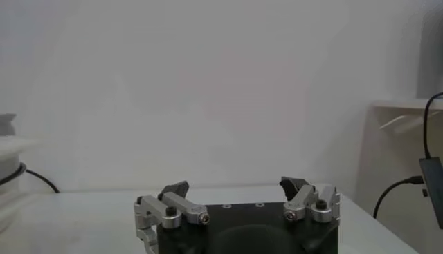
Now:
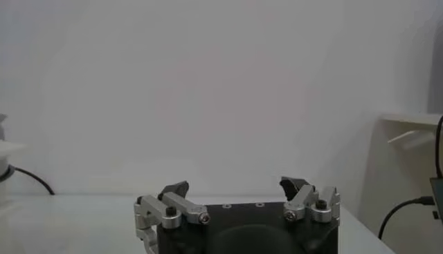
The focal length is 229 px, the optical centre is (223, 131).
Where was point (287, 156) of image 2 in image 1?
[285, 145]
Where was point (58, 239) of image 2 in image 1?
[70, 233]
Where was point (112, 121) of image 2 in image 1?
[113, 118]
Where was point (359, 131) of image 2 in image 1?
[353, 118]
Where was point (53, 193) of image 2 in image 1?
[58, 191]
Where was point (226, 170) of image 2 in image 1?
[227, 161]
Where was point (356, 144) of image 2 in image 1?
[350, 131]
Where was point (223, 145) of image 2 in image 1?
[223, 137]
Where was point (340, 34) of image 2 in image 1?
[332, 24]
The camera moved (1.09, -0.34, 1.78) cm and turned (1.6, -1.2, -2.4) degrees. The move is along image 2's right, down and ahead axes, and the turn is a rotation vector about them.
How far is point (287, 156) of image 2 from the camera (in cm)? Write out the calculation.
In image 1: (285, 145)
Lens distortion: small
Corrected for the turn = (285, 145) rotated by (-1.6, 1.2, 2.4) degrees = (290, 154)
Parallax in x = 290 - 287 = 3 px, too small to triangulate
Estimated depth ~ 56.6 cm
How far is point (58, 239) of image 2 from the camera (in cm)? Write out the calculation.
In image 1: (70, 233)
Lens distortion: small
Corrected for the turn = (70, 233) rotated by (-1.6, 1.2, 2.4) degrees = (71, 233)
Parallax in x = 71 - 58 = 13 px
Pixels from centre = 71 - 223 = -152 px
Depth = (focal length * move right - pixels from centre * move ahead) / parallax = (229 * 1.09 - (-152) * 1.78) / 13 = (249.61 - (-270.56)) / 13 = 520.17 / 13 = 40.0 cm
